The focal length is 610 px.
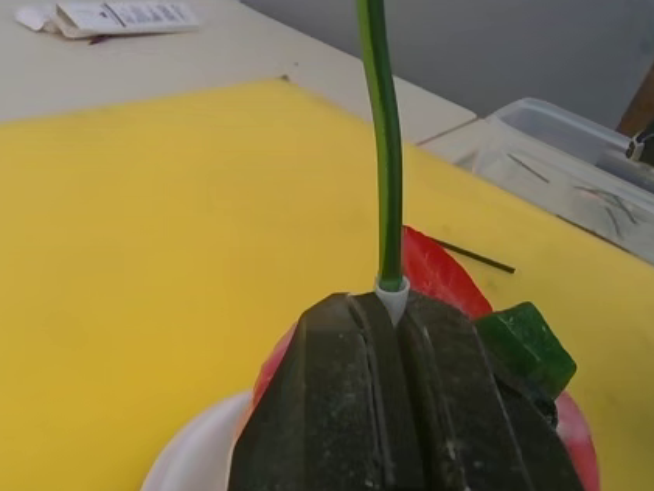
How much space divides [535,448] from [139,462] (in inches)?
5.83

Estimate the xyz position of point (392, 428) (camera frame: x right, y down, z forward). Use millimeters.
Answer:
(7, 19, 61)

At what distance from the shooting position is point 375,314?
0.080 metres

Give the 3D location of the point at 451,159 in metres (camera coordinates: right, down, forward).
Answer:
(0.106, -0.072, 0.523)

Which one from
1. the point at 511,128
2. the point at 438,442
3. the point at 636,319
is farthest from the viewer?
the point at 511,128

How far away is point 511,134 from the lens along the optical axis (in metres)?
0.469

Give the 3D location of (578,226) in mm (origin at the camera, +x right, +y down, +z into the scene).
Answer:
(195, -14, 475)

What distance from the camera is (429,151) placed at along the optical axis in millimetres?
527

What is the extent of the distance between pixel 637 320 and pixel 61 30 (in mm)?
495

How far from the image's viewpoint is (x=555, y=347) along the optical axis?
0.113 m

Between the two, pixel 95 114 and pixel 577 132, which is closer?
pixel 95 114

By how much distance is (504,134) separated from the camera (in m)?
0.473

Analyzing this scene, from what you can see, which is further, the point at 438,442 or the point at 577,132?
the point at 577,132

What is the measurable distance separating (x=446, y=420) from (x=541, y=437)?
11mm

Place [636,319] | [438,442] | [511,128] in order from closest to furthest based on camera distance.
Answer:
[438,442]
[636,319]
[511,128]

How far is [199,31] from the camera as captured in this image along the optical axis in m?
0.646

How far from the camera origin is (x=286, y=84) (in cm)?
53.8

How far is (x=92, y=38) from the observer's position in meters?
0.531

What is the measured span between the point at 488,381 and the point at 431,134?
1.729ft

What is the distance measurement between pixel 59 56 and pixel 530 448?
499 mm

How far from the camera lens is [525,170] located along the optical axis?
18.84 inches

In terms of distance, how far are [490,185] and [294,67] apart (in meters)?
0.271
